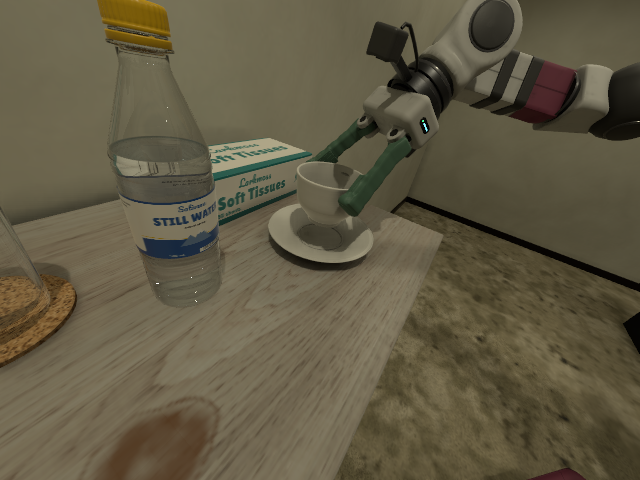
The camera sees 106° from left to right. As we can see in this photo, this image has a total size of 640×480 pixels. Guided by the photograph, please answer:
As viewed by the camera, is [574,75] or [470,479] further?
[470,479]

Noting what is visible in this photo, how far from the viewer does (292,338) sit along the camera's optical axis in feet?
0.728

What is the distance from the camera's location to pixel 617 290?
1.859 metres

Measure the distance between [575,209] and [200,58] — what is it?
2.671 m

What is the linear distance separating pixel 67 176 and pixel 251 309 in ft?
1.012

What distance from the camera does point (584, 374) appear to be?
1194mm

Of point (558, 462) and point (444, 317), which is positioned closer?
point (558, 462)

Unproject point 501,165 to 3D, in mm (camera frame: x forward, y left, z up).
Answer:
(2050, -1528, 627)

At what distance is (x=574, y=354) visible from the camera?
1285 millimetres

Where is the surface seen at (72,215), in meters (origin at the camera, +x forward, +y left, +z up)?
(0.312, 0.317, 0.031)

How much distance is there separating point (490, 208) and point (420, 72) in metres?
2.450

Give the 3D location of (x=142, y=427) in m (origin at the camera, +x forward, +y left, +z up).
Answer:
(0.155, 0.113, -0.119)

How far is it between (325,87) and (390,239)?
51.6 cm

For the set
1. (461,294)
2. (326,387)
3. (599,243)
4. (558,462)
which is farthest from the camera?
(599,243)

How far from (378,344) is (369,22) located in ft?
2.893

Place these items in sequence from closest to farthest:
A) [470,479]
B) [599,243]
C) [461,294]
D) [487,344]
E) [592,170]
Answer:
1. [470,479]
2. [487,344]
3. [461,294]
4. [592,170]
5. [599,243]

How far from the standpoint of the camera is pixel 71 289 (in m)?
0.220

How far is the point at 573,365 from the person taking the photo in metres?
1.227

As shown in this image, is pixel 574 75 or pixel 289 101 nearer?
pixel 574 75

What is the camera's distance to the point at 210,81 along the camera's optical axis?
1.350 feet

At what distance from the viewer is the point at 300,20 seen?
0.509m

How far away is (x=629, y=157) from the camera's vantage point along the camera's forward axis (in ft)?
5.431

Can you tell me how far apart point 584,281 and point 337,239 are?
100.78 inches
